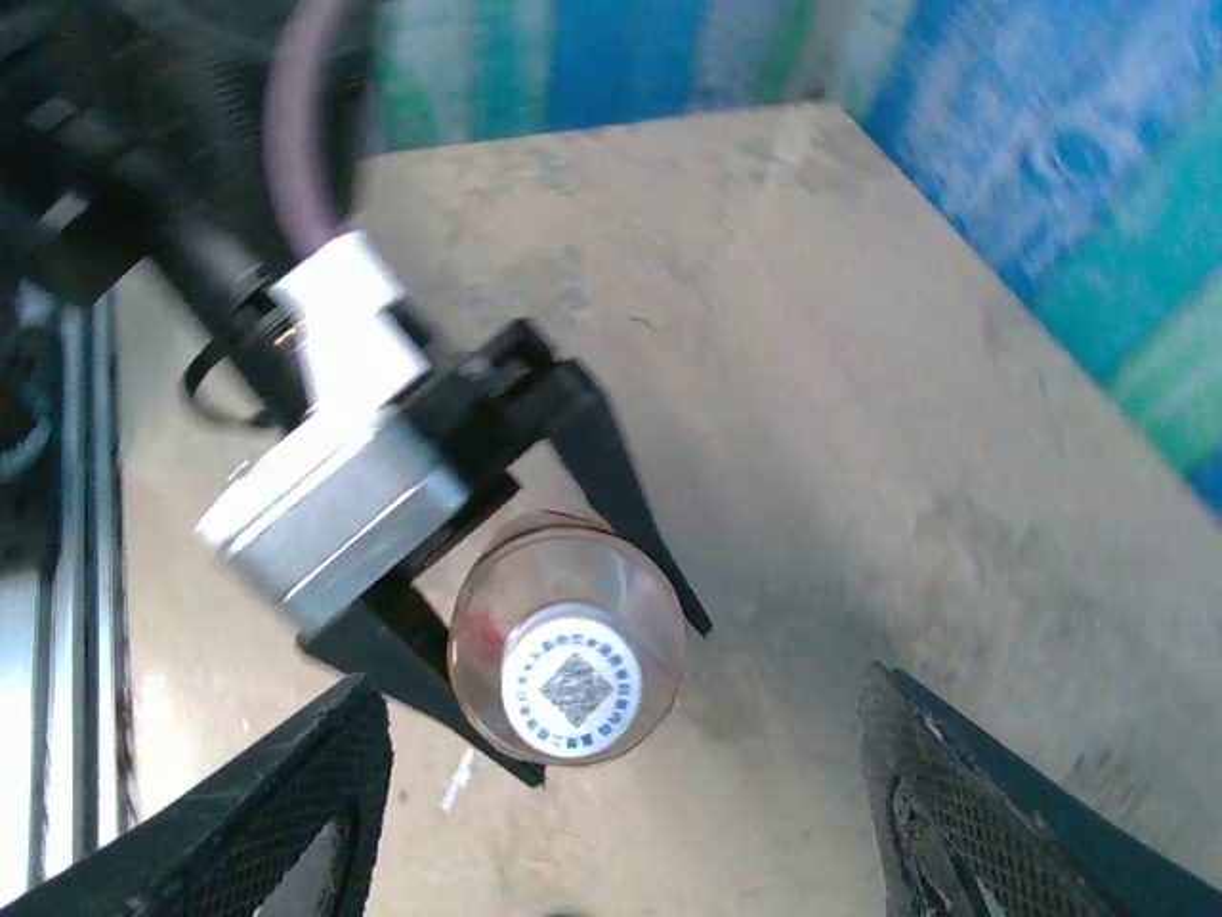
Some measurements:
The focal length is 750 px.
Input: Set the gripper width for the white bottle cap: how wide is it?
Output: 1.1 in.
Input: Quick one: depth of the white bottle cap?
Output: 6.1 in.
